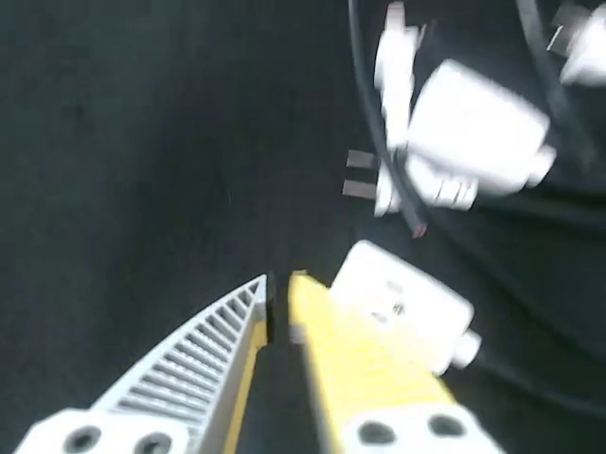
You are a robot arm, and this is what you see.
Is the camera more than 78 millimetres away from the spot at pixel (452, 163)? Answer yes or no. yes
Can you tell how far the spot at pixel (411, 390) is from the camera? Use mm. 83
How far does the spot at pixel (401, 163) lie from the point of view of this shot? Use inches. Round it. 6
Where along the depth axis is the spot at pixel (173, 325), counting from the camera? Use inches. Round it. 6
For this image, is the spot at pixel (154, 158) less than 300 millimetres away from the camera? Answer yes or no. yes
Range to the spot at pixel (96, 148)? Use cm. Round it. 17
